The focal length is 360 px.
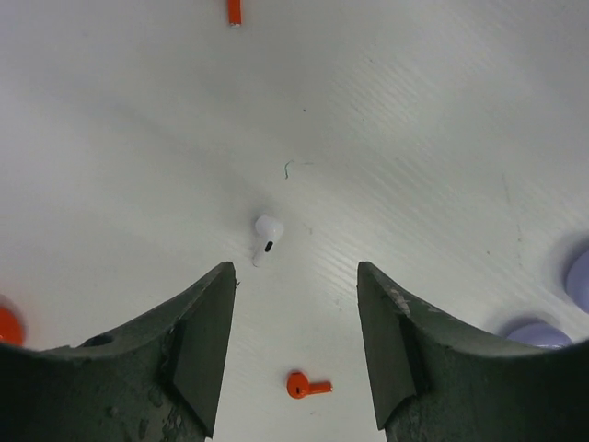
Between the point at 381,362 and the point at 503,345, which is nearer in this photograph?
the point at 503,345

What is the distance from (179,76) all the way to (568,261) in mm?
260

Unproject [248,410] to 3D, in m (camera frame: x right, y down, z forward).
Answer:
(-0.037, 0.137, 0.257)

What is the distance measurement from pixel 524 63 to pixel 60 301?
12.05 inches

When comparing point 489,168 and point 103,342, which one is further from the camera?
point 489,168

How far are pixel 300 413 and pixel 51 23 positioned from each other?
0.281 m

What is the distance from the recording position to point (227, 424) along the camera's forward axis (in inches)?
10.24

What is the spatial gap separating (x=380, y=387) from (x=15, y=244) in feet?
0.733

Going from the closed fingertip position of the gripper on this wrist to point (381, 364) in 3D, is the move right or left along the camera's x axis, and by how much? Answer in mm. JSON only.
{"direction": "right", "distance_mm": 26}

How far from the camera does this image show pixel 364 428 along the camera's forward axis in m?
0.267

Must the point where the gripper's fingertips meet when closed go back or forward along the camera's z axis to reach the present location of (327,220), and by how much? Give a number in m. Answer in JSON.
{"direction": "forward", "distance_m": 0.065}

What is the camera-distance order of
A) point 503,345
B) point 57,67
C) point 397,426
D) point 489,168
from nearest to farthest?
point 503,345, point 397,426, point 57,67, point 489,168

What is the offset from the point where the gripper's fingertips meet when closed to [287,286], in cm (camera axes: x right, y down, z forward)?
(-0.6, 2.3, 7.8)

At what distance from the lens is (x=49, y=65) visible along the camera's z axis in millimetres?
182

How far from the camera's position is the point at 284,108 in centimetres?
19.4

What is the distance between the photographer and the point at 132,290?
22.4cm

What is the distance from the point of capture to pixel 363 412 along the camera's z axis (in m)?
0.262

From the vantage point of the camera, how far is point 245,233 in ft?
0.705

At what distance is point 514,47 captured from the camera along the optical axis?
189 millimetres

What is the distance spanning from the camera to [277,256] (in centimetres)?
22.0

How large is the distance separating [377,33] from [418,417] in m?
0.177

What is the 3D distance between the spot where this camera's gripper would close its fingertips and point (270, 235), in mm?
68

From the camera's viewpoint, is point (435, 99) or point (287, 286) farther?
point (287, 286)

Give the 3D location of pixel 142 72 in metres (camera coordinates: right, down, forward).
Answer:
(-0.082, -0.077, 0.185)

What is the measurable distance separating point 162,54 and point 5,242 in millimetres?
146

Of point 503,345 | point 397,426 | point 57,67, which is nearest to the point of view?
point 503,345

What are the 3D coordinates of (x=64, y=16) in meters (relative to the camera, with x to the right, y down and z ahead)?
(-0.116, -0.101, 0.176)
